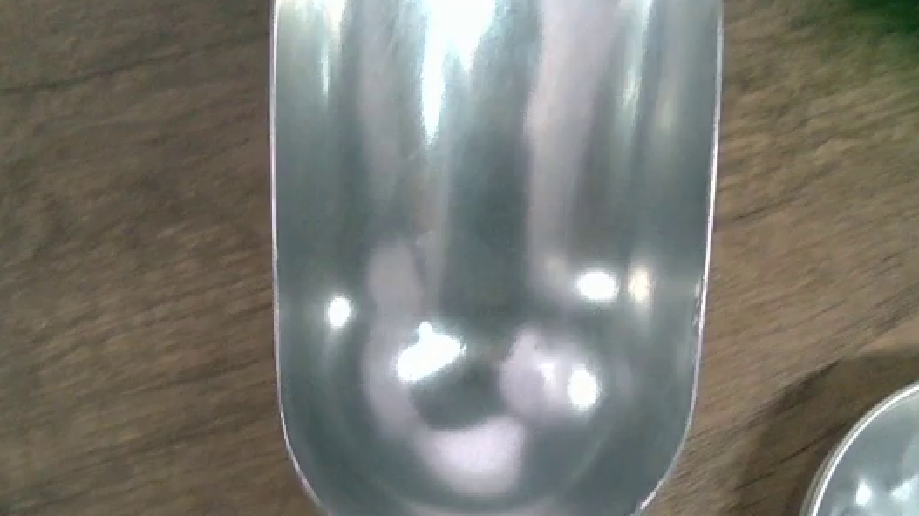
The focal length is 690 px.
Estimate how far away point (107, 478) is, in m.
0.127
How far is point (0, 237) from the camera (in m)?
0.138
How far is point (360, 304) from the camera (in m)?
0.108
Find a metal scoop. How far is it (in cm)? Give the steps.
Position in the image: (494, 206)
Endpoints: (276, 341), (698, 341)
Span in pixels = 698 - 276 = 422 px
Physical span ~ 7.2 cm
Depth = focal length * physical span / span in pixels = 690 * 7.2 / 422 = 11.8 cm
